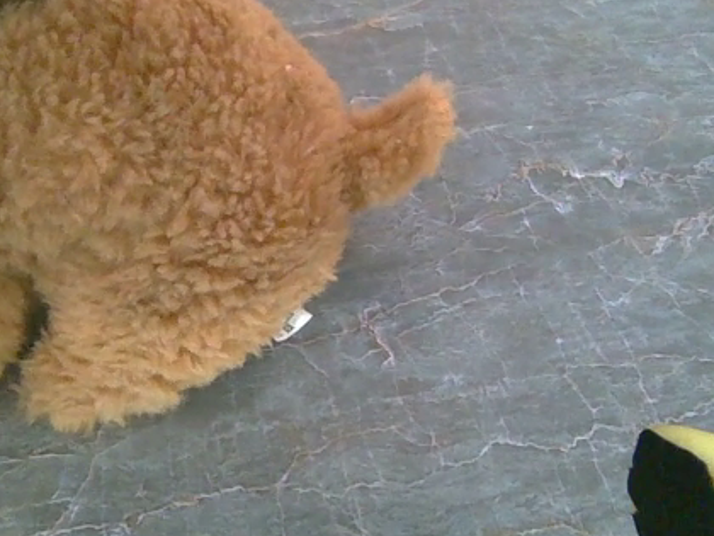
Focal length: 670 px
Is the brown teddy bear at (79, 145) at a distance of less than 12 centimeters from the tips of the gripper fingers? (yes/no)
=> yes
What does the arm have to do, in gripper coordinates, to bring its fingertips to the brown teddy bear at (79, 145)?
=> left by 4.9 centimeters / up by 2.2 centimeters / forward by 7.0 centimeters
